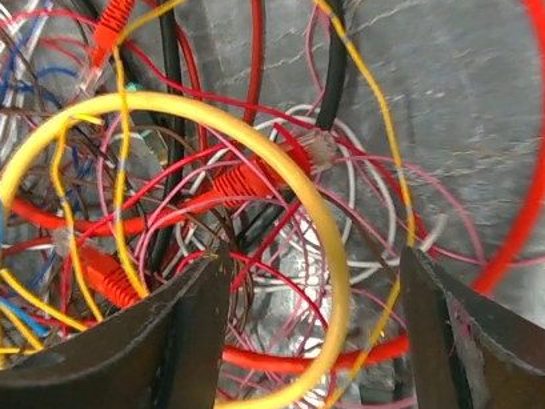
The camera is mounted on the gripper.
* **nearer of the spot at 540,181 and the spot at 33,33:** The spot at 540,181
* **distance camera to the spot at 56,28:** 0.240 m
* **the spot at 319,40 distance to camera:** 0.193 m
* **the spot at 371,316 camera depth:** 0.182 m
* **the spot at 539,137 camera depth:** 0.164 m
